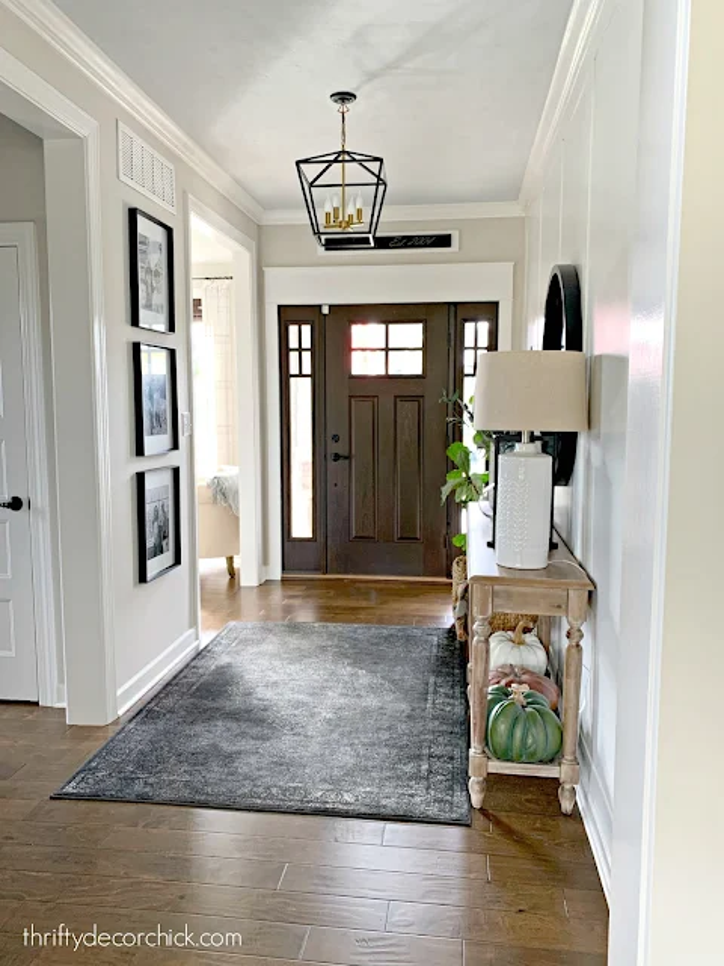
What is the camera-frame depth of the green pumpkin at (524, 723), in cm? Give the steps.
Edge pixels: (524, 685), (524, 764)
Real size parallel to the image plane ~ 26.8 cm
Size in pixels = 764 - 685 = 79 px
Focal length ~ 730 px
Depth = focal length * real size / size in pixels = 730 * 26.8 / 79 = 247.6 cm
